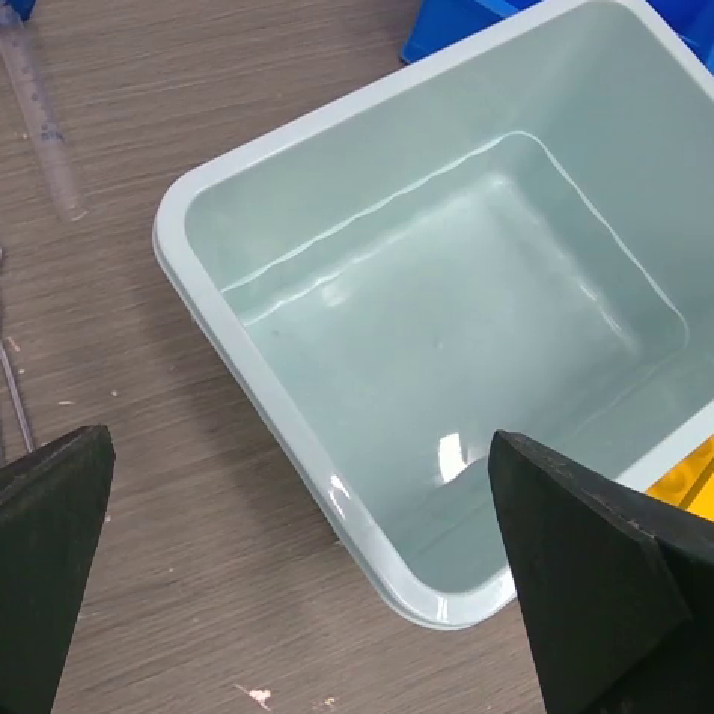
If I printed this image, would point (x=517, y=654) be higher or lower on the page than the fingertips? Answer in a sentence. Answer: Point (x=517, y=654) is lower in the image.
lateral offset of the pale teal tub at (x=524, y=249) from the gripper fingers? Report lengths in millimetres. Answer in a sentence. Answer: It comes to 153 mm to the right.
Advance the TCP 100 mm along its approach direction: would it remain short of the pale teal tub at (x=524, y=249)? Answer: yes
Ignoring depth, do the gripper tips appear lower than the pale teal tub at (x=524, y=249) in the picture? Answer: Yes.
